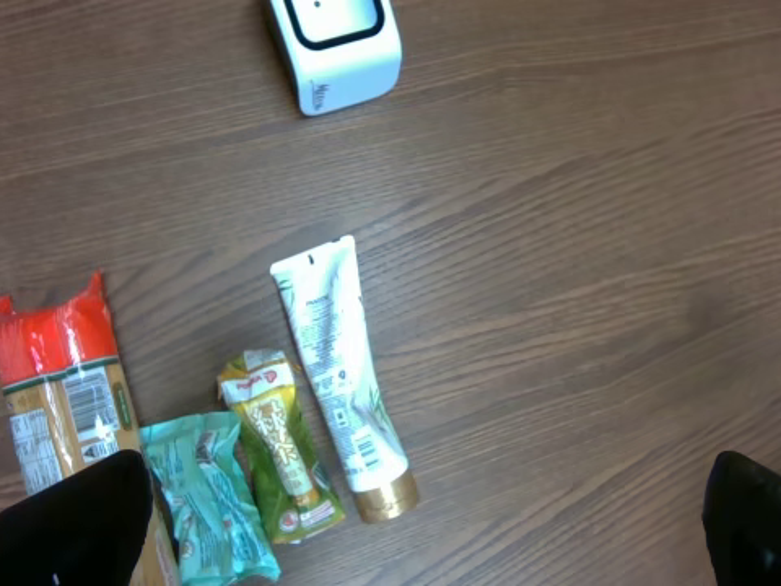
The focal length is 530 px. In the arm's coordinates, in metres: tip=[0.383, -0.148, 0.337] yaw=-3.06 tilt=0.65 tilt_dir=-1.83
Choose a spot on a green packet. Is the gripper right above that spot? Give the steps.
Green packet: pixel (282, 469)
Where the gripper would land: (313, 397)
Error right in the picture ≈ -0.021 m
Error up in the picture ≈ -0.048 m
Picture right, in the arm's axes = (cos(yaw), sin(yaw)) = (cos(-3.06), sin(-3.06)) = (-0.997, -0.082)
Picture up, in the arm's axes = (-sin(yaw), cos(yaw)) = (0.082, -0.997)
Move = error right * picture right + error up * picture up = -0.021 * (-0.997, -0.082) + (-0.048) * (0.082, -0.997) = (0.017, 0.050) m
New position = tip + move = (0.383, -0.148) + (0.017, 0.050) = (0.400, -0.098) m
Length of the move = sqrt(0.017^2 + 0.050^2) = 0.053 m
Lined up (within 0.02 m)? 0.053 >= 0.02, so no
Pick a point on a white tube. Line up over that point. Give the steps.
White tube: pixel (339, 373)
Where the gripper would land: (313, 397)
Error right in the picture ≈ 0.016 m
Error up in the picture ≈ 0.018 m
Picture right, in the arm's axes = (cos(yaw), sin(yaw)) = (cos(-3.06), sin(-3.06)) = (-0.997, -0.082)
Picture up, in the arm's axes = (-sin(yaw), cos(yaw)) = (0.082, -0.997)
Move = error right * picture right + error up * picture up = 0.016 * (-0.997, -0.082) + 0.018 * (0.082, -0.997) = (-0.014, -0.019) m
New position = tip + move = (0.383, -0.148) + (-0.014, -0.019) = (0.369, -0.167) m
Length of the move = sqrt((-0.014)^2 + (-0.019)^2) = 0.024 m
Lined up before moving (within 0.02 m)? 0.024 >= 0.02, so no
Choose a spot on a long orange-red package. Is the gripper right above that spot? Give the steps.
Long orange-red package: pixel (56, 406)
Where the gripper would land: (313, 397)
Error right in the picture ≈ -0.168 m
Error up in the picture ≈ -0.005 m
Picture right, in the arm's axes = (cos(yaw), sin(yaw)) = (cos(-3.06), sin(-3.06)) = (-0.997, -0.082)
Picture up, in the arm's axes = (-sin(yaw), cos(yaw)) = (0.082, -0.997)
Move = error right * picture right + error up * picture up = -0.168 * (-0.997, -0.082) + (-0.005) * (0.082, -0.997) = (0.167, 0.019) m
New position = tip + move = (0.383, -0.148) + (0.167, 0.019) = (0.550, -0.129) m
Length of the move = sqrt(0.167^2 + 0.019^2) = 0.168 m
Lined up (within 0.02 m)? 0.168 >= 0.02, so no
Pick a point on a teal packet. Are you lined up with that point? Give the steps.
Teal packet: pixel (202, 520)
Where the gripper would land: (313, 397)
Error right in the picture ≈ -0.073 m
Error up in the picture ≈ -0.085 m
Picture right, in the arm's axes = (cos(yaw), sin(yaw)) = (cos(-3.06), sin(-3.06)) = (-0.997, -0.082)
Picture up, in the arm's axes = (-sin(yaw), cos(yaw)) = (0.082, -0.997)
Move = error right * picture right + error up * picture up = -0.073 * (-0.997, -0.082) + (-0.085) * (0.082, -0.997) = (0.066, 0.091) m
New position = tip + move = (0.383, -0.148) + (0.066, 0.091) = (0.449, -0.057) m
Length of the move = sqrt(0.066^2 + 0.091^2) = 0.112 m
Lined up (within 0.02 m)? 0.112 >= 0.02, so no
